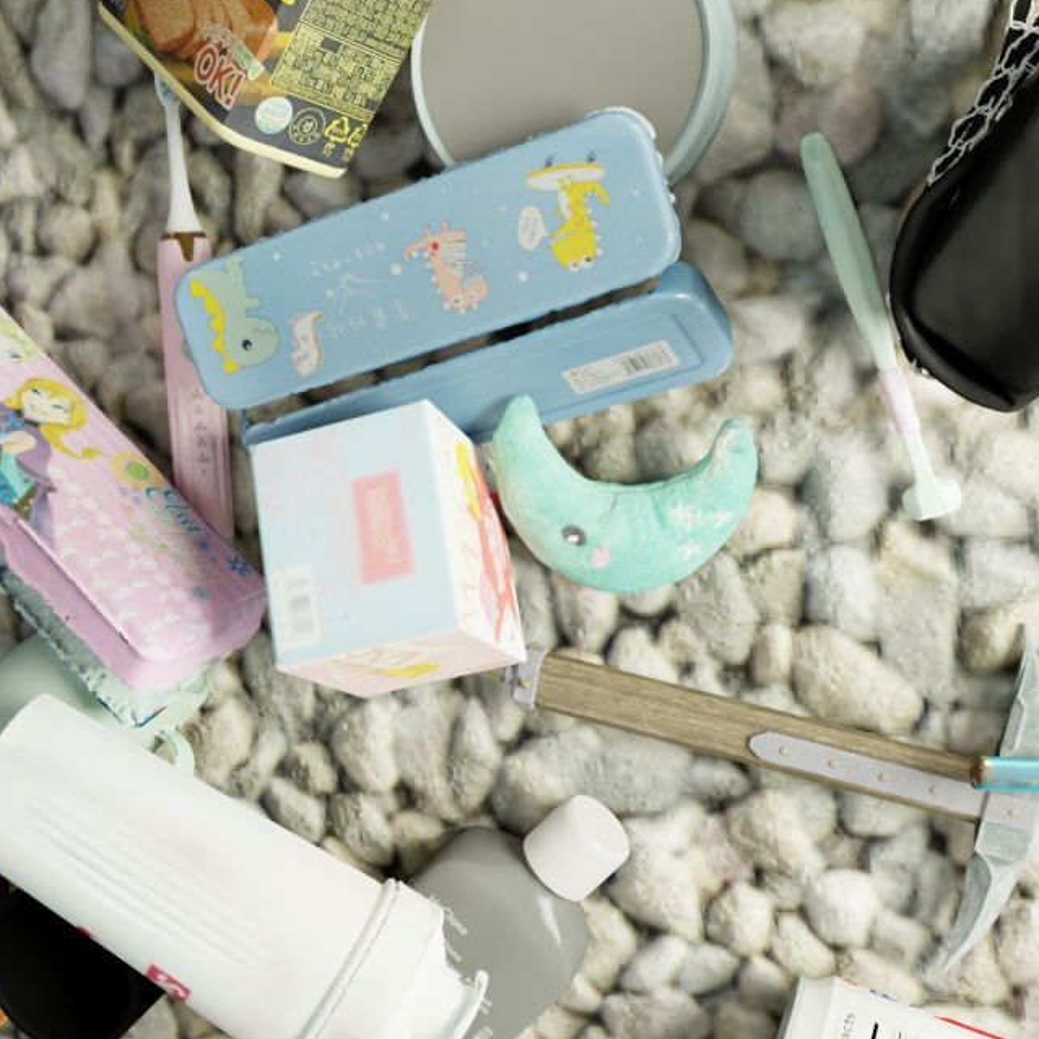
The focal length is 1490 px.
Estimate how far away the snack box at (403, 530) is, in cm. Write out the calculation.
Endpoints: (351, 418), (409, 688)
Physical size: about 11.2 cm
Apparent size = sqrt((409 - 351)^2 + (688 - 418)^2) = 276 px
Distance from the camera = focal length * physical size / apparent size = 1490 * 11.2 / 276 = 60.5 cm
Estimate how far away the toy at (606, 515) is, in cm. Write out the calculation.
Endpoints: (495, 481), (757, 481)
Physical size: about 10.6 cm
Apparent size = 757 - 495 = 262 px
Distance from the camera = focal length * physical size / apparent size = 1490 * 10.6 / 262 = 60.3 cm
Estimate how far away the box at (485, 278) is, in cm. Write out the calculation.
Endpoints: (206, 394), (679, 218)
Physical size: about 20.0 cm
Apparent size = sqrt((679 - 206)^2 + (394 - 218)^2) = 505 px
Distance from the camera = focal length * physical size / apparent size = 1490 * 20.0 / 505 = 59.0 cm
